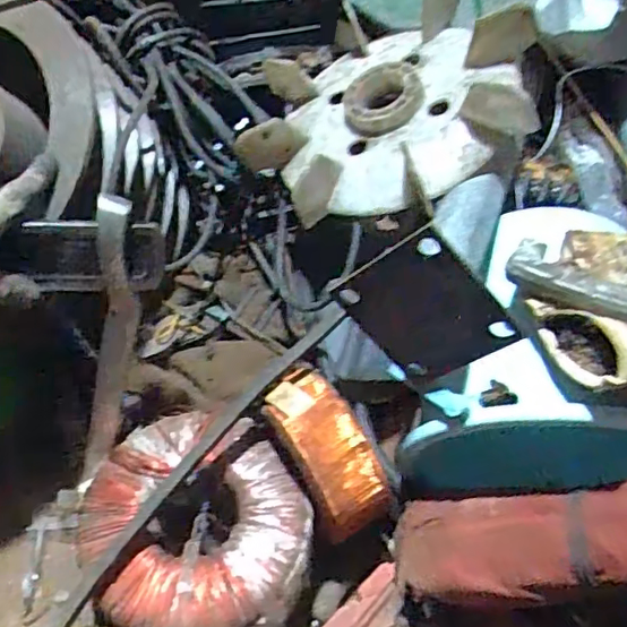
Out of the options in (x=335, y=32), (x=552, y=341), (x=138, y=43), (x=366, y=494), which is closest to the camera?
(x=552, y=341)

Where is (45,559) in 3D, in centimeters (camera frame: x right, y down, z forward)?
(-23.7, 21.8, 58.9)

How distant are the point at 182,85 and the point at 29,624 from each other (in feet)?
1.645

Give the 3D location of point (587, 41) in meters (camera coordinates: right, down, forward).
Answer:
(0.278, -0.276, 0.671)

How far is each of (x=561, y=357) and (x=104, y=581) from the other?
36.2 cm

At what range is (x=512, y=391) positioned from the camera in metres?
0.475

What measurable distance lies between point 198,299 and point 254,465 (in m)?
0.214

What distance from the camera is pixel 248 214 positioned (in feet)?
2.310

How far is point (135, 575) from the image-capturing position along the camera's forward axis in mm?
489

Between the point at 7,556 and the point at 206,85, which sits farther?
the point at 206,85

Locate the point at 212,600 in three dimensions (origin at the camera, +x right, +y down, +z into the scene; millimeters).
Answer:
(-73, 205, 479)

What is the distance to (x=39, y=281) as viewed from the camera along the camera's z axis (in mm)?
501

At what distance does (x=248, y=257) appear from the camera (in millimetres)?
702

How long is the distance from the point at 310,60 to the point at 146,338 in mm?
413

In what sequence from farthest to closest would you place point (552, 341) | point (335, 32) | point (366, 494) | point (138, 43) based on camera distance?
point (335, 32)
point (138, 43)
point (366, 494)
point (552, 341)

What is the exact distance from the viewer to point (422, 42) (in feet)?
2.147

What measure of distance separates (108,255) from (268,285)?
21.5cm

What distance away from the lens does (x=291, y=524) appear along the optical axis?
517 mm

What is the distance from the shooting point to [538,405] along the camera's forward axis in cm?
46.0

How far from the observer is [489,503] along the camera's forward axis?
0.505m

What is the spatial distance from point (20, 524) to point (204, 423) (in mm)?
199

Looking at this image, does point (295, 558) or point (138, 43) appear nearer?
point (295, 558)

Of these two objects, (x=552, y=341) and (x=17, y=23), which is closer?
(x=552, y=341)
